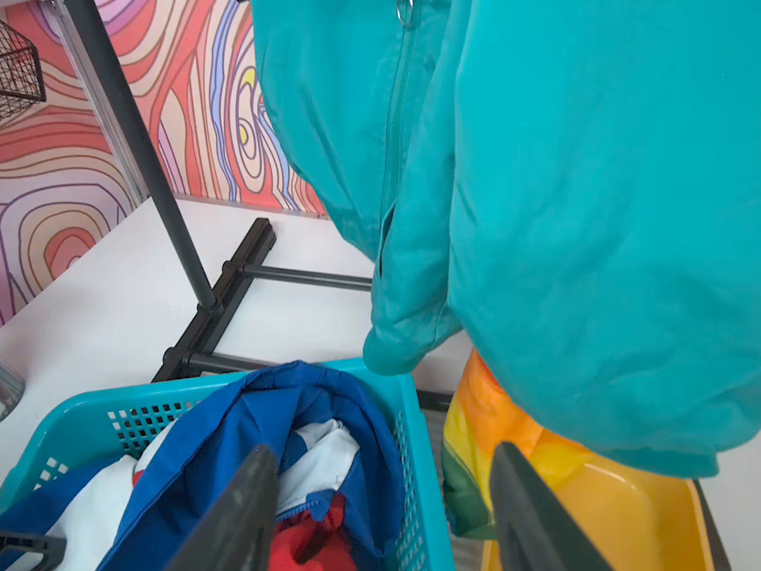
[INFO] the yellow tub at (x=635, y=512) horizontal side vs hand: Right
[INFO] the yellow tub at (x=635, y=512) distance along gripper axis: 7.2 in
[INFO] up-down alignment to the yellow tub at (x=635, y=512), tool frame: 12.4 in down
